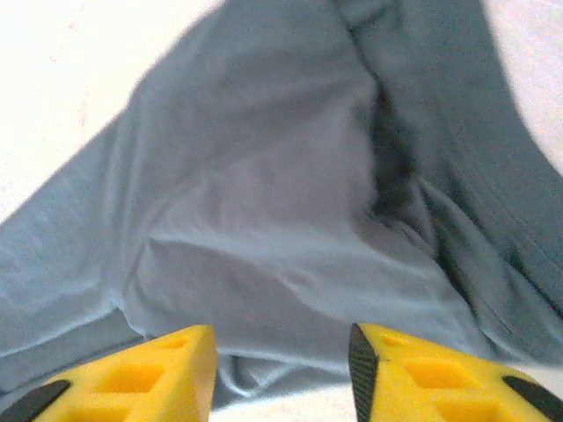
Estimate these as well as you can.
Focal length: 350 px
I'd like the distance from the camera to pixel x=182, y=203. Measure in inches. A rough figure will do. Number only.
9
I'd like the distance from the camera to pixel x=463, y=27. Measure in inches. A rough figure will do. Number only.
6
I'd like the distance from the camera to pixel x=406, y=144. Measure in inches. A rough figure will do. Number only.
6
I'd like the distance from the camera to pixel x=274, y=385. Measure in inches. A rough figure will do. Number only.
10
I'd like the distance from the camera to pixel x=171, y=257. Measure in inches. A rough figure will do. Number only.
10
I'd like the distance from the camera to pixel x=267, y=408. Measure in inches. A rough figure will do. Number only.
10
